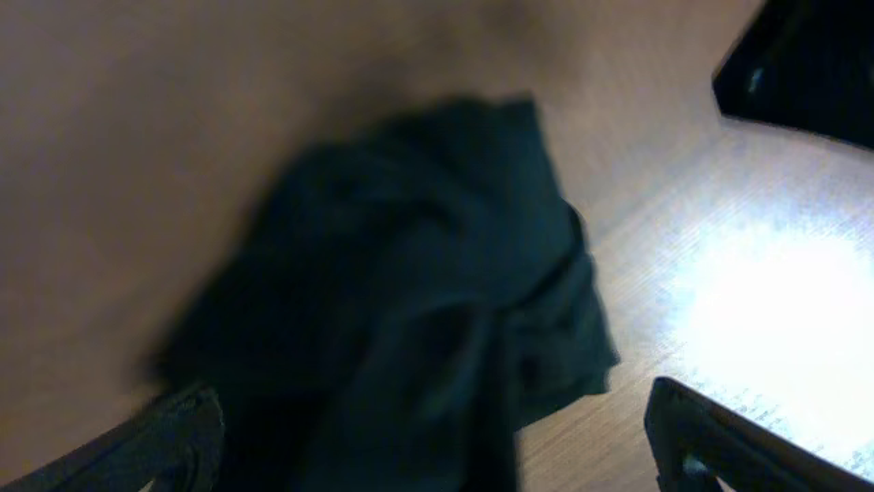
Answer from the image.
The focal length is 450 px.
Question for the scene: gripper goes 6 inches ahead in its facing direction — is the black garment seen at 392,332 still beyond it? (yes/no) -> no
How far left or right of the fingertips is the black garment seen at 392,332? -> 0.9 inches left
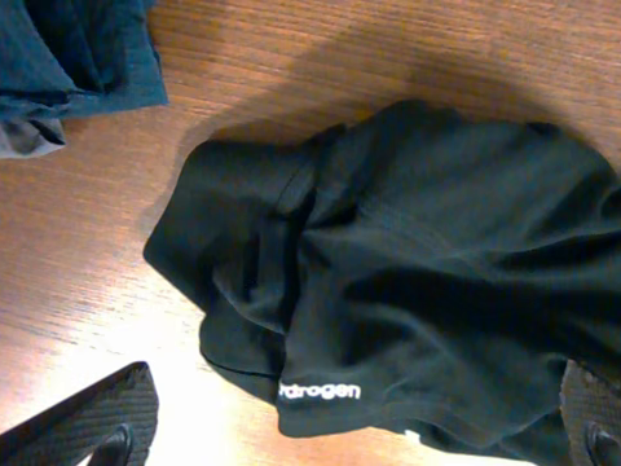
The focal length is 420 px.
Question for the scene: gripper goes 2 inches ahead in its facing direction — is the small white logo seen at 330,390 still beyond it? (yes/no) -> yes
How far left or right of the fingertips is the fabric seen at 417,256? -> 1.1 inches right
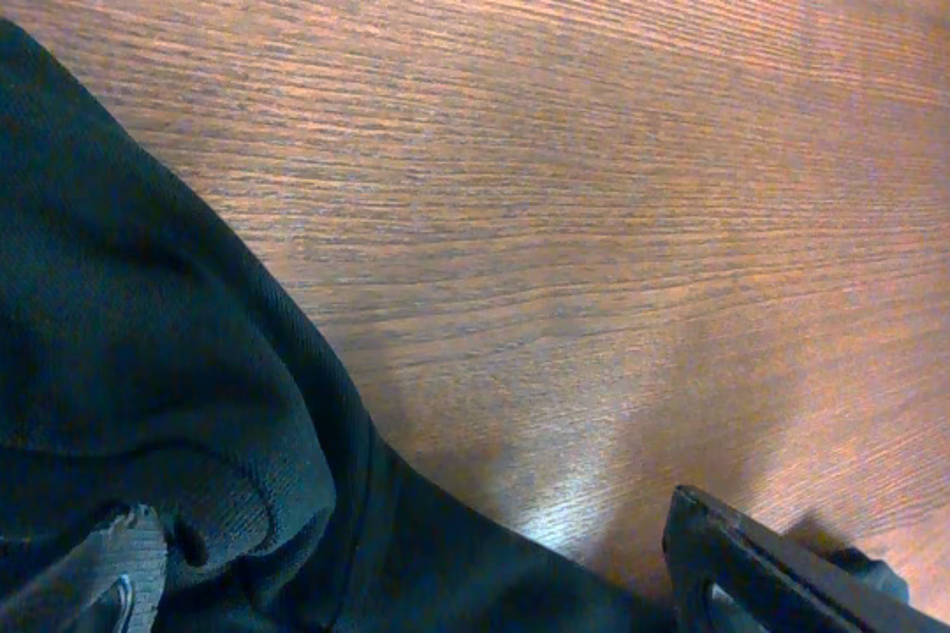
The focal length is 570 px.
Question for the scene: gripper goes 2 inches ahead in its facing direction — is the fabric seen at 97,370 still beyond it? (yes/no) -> no
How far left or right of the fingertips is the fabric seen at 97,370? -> 2.4 inches left
